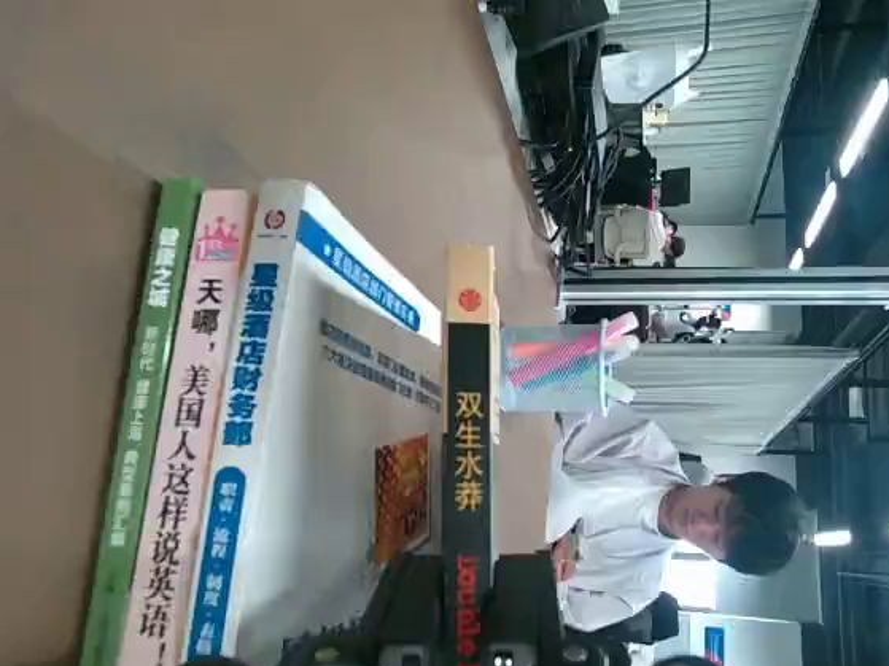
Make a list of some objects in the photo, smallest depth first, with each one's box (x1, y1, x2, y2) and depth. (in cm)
- clear plastic pen holder: [499, 321, 611, 413]; 54.6 cm
- white office chair: [596, 205, 668, 267]; 465.2 cm

